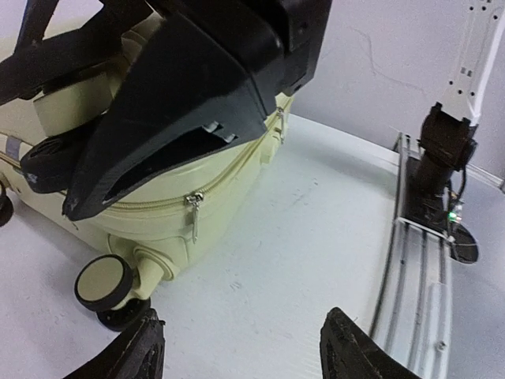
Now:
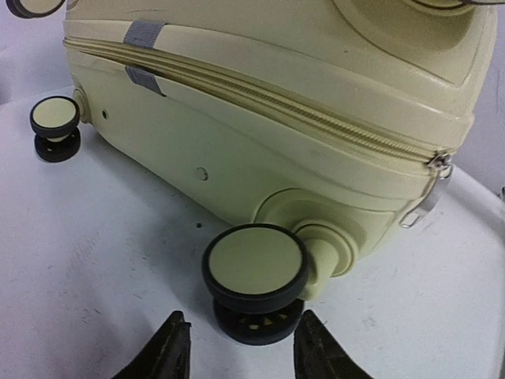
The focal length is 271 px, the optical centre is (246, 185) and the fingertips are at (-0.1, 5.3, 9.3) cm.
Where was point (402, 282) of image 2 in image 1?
[266, 250]
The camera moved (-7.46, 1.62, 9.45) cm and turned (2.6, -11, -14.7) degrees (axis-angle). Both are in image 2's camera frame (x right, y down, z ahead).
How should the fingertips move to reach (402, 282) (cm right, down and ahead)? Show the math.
Same point in image 1: (266, 250)
Lens distortion: too large to triangulate
Depth by eye ≈ 19.1 cm
Right of the camera ≈ 13.2 cm
Down from the camera ≈ 8.1 cm
Offset = (right, down, depth) - fingertips = (13.2, 8.1, 19.1) - (-0.1, 5.3, 9.3) = (13.3, 2.8, 9.8) cm
Between the fingers? no
